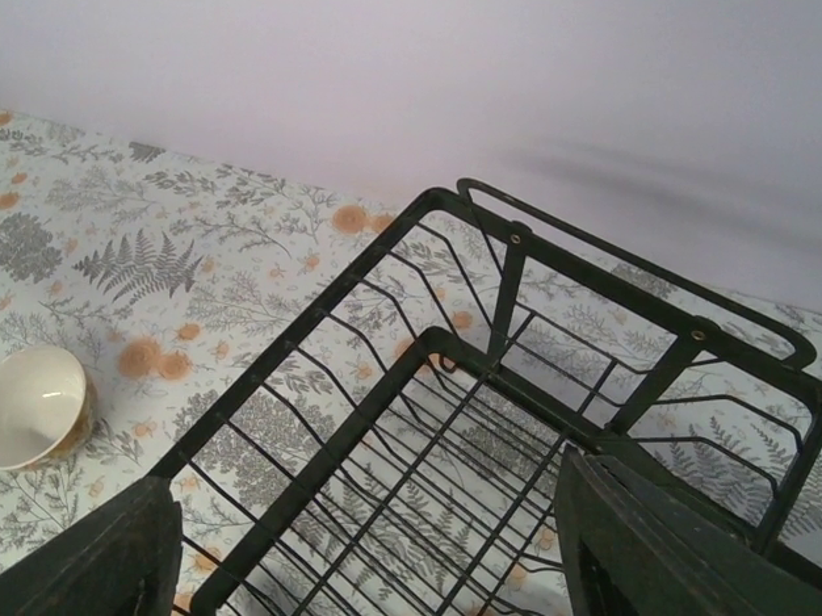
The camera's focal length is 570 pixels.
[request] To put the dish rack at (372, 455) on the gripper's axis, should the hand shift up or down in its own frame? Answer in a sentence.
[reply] Go down.
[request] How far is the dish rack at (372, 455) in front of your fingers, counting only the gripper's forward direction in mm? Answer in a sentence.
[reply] I'd say 312 mm.
